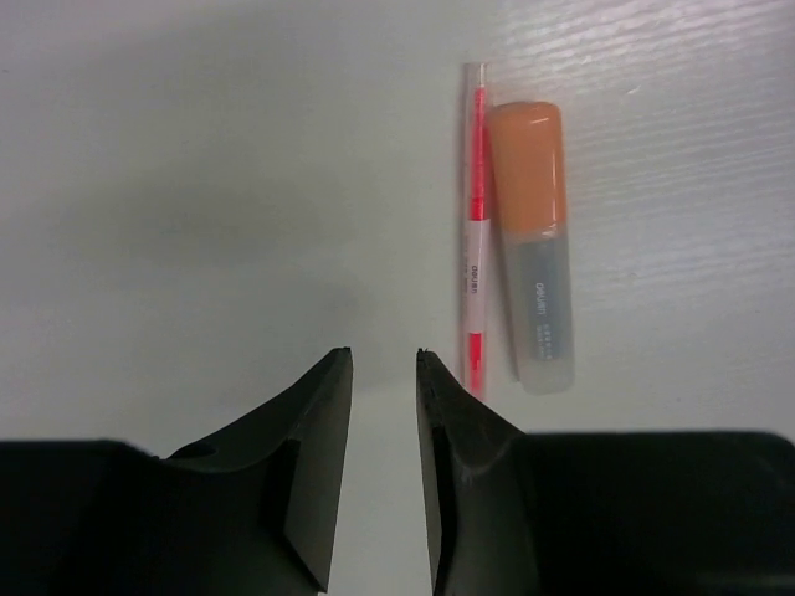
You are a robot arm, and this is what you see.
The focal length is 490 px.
Query: I'm curious how wide the orange cap is. Give it in centimetres. Leave out the unit.
Result: 2.3
Query: From end to end, how long is the orange cap (centimetres)? Leave out the unit.
Result: 4.3
Query: Report the depth value at the orange cap. Give it in centimetres. Leave out the unit.
Result: 16.0
